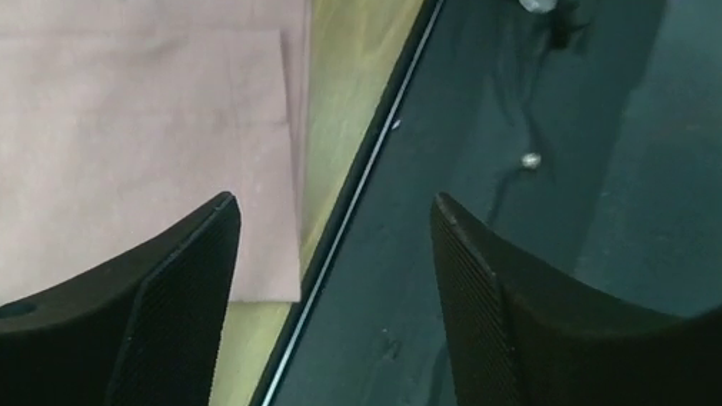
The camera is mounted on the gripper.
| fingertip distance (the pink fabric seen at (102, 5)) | 181 mm |
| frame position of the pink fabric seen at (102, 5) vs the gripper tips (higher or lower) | higher |
